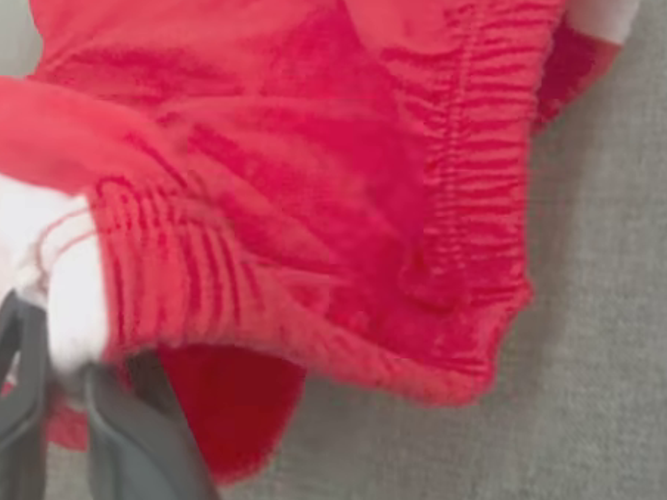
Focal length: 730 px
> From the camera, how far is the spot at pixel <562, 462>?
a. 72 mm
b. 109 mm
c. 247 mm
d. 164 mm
d
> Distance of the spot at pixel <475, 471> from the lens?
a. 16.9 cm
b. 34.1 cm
a
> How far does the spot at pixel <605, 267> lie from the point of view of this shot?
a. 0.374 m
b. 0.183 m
b
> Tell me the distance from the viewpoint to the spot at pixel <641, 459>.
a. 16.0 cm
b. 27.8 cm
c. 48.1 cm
a
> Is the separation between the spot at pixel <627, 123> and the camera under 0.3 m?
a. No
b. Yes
b
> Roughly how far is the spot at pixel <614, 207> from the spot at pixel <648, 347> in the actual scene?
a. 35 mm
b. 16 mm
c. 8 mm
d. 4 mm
a
